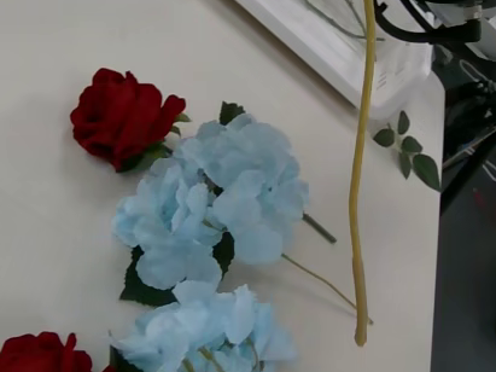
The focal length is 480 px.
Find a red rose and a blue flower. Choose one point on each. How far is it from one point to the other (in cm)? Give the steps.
Red rose: pixel (115, 118), depth ≈ 37.0 cm
Blue flower: pixel (229, 354), depth ≈ 28.9 cm
Gap in the image plane ≈ 19.2 cm
Depth gap = 37.0 - 28.9 = 8.1 cm
Straight-line distance = √(gap in the image plane² + depth gap²) = √(19.2² + 8.1²) = 20.8 cm
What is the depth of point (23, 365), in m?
0.240
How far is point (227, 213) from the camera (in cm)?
35.1
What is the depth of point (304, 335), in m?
0.452
